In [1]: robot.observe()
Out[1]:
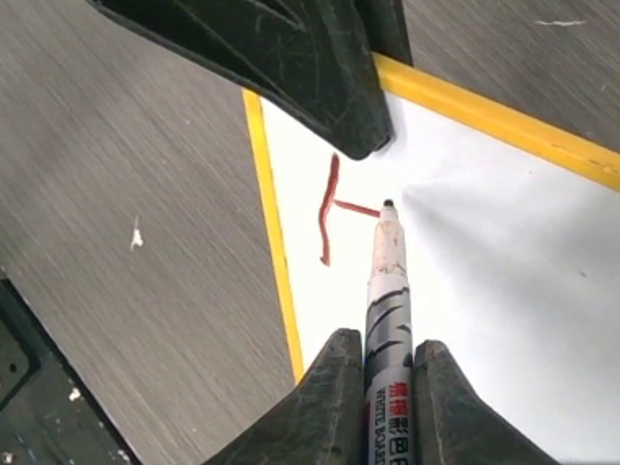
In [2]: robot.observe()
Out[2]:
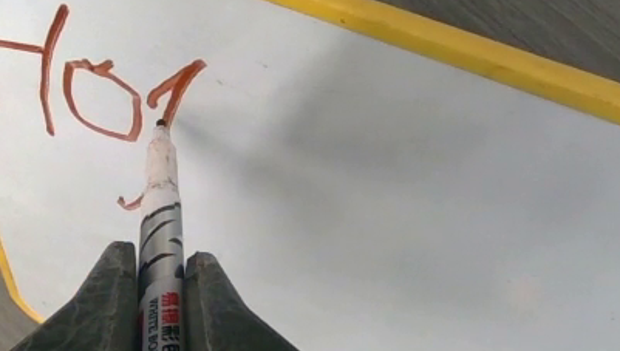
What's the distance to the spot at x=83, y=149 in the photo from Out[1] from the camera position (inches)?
19.8 inches
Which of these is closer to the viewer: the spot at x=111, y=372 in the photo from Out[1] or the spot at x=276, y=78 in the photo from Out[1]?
The spot at x=276, y=78 in the photo from Out[1]
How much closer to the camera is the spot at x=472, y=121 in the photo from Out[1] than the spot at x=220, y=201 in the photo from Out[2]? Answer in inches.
1.9 inches
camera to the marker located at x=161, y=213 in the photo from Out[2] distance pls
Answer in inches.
5.8 inches
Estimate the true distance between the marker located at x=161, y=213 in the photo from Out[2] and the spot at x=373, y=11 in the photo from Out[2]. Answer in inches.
2.5 inches
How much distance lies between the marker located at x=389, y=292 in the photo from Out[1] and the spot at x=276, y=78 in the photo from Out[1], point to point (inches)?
2.4 inches
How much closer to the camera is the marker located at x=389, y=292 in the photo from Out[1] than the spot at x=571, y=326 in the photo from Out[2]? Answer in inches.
1.5 inches
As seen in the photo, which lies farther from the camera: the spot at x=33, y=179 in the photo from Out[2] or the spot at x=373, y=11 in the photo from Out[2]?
The spot at x=33, y=179 in the photo from Out[2]
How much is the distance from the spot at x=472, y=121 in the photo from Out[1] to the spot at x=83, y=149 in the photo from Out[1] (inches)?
15.5 inches
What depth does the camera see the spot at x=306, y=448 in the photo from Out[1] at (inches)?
3.4 inches
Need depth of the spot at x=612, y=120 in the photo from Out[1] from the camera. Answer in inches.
13.8 inches
